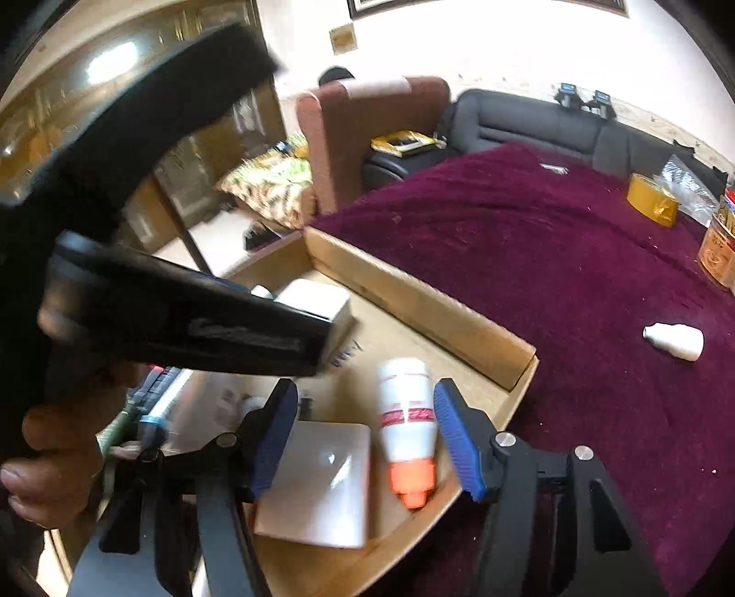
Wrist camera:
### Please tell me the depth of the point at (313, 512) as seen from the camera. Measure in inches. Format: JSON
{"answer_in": 3.5}

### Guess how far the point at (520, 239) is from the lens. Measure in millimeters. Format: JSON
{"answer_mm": 249}

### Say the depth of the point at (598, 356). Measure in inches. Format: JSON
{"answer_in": 5.8}

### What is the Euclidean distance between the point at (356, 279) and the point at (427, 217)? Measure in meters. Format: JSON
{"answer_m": 0.130}

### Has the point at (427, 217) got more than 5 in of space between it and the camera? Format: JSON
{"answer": true}

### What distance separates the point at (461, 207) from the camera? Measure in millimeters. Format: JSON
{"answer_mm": 296}

